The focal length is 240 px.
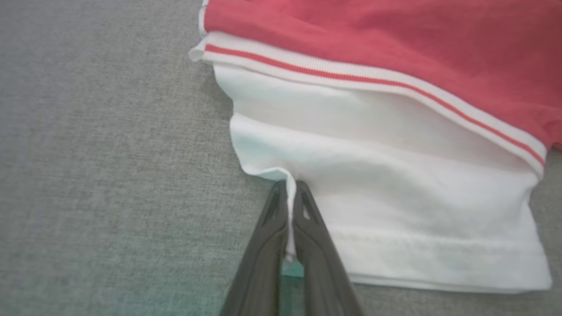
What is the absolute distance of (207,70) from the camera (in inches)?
5.06

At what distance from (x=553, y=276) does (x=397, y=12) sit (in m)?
0.144

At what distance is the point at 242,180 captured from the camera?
3.96 inches

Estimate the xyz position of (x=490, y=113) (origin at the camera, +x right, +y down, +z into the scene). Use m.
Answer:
(0.097, -0.021, 0.107)

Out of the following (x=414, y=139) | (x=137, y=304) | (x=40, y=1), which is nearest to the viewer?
(x=137, y=304)

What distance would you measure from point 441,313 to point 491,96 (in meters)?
0.105

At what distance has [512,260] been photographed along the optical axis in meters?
0.084

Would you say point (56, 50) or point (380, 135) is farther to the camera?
point (56, 50)

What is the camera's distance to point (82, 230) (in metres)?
0.087

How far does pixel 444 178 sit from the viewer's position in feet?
0.315

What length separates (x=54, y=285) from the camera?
78 mm

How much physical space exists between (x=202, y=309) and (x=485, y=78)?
173mm

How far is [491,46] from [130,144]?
18.4 centimetres

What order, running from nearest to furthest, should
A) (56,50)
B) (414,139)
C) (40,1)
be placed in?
(414,139), (56,50), (40,1)

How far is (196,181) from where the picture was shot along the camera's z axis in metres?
0.099

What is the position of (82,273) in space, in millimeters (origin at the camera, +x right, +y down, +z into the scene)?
(-68, 40, 81)

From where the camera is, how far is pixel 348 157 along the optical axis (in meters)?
0.096

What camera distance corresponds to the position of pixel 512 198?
9.0cm

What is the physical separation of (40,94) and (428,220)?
0.183m

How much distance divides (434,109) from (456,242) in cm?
5.5

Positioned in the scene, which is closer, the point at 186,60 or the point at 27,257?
the point at 27,257

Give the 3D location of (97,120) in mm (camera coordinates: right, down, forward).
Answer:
(-82, -17, 109)

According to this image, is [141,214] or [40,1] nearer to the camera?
[141,214]
